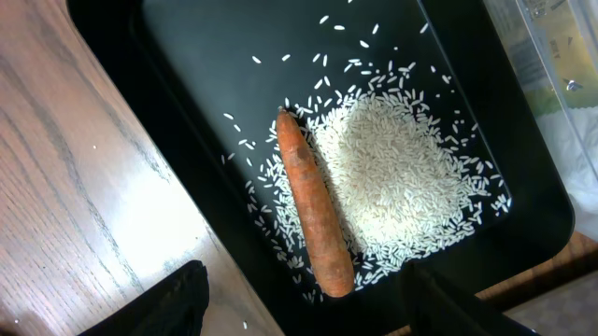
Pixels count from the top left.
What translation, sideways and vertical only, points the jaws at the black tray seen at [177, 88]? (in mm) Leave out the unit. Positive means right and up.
[-83, +31]

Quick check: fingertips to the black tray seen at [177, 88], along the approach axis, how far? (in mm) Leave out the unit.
136

